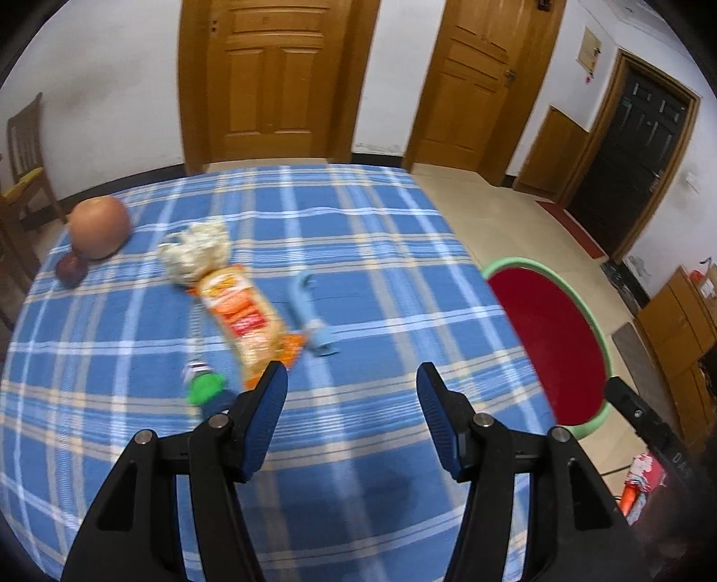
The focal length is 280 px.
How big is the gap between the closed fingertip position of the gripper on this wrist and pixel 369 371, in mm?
58

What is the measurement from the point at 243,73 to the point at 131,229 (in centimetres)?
149.3

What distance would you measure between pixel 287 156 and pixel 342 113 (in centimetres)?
47.7

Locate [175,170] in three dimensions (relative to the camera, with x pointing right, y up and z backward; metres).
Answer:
(-1.023, 0.717, -1.204)

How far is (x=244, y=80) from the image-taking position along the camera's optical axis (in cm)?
110.8

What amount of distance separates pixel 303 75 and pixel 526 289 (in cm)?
160.5

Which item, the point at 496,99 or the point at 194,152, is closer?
the point at 194,152

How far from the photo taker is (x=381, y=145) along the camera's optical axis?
1.492 meters

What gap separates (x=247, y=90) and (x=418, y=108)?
1011 mm

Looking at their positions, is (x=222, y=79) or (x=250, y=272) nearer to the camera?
(x=250, y=272)

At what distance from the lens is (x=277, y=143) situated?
148.6 centimetres

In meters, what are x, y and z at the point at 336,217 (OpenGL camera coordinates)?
(-0.020, 0.085, -0.289)

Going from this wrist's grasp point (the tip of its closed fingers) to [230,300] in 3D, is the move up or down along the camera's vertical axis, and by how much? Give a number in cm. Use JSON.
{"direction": "up", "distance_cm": 3.2}

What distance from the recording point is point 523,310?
37.4cm

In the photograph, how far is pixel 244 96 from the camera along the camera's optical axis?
1193 mm

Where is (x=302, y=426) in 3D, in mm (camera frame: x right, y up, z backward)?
(-32, -80, -154)

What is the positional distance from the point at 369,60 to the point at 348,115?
35.0 centimetres

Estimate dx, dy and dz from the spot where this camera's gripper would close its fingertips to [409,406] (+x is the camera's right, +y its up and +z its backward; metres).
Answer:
(0.037, -0.039, -0.042)

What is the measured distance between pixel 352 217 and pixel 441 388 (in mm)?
236

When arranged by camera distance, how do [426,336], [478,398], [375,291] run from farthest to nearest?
[375,291], [426,336], [478,398]

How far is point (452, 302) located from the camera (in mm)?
238

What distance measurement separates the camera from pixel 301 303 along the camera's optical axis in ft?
0.630

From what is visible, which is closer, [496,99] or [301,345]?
[301,345]

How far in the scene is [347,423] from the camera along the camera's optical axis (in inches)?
6.30

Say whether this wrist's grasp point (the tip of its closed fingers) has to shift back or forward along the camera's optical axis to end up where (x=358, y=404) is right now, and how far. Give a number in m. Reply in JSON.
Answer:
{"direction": "forward", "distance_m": 0.039}

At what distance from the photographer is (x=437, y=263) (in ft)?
0.876

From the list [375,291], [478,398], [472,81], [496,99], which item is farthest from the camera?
[496,99]
